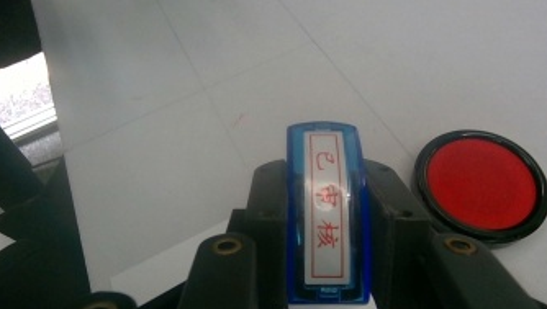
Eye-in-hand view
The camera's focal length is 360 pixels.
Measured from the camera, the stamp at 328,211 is 0.086 m away.
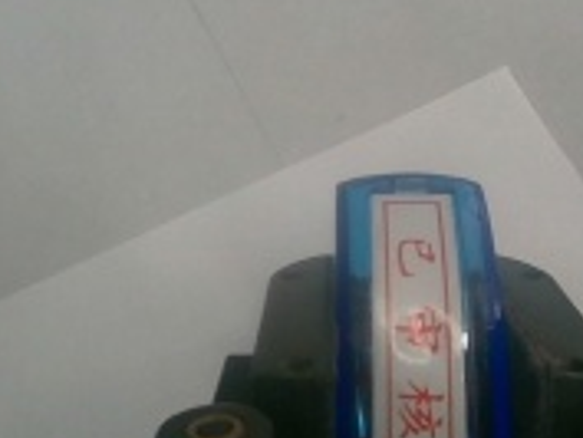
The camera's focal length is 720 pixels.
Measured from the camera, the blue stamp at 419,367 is 0.084 m away.
